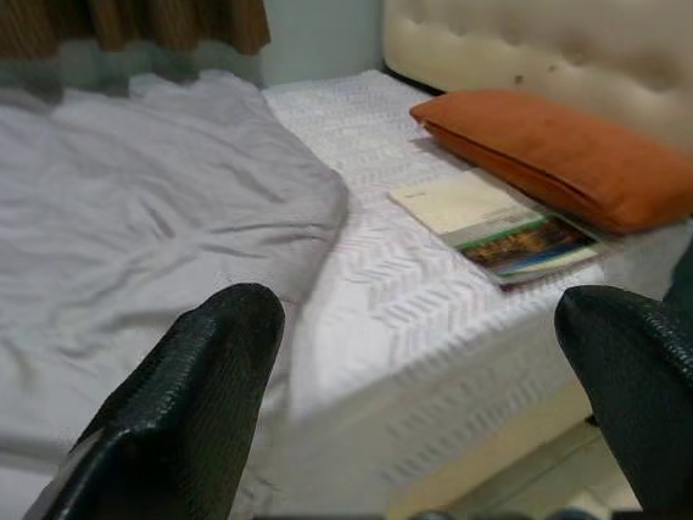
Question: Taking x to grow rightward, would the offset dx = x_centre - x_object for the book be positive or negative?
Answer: negative

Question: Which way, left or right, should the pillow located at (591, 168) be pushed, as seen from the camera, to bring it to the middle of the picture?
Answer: left

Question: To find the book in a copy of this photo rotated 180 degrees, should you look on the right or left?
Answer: left

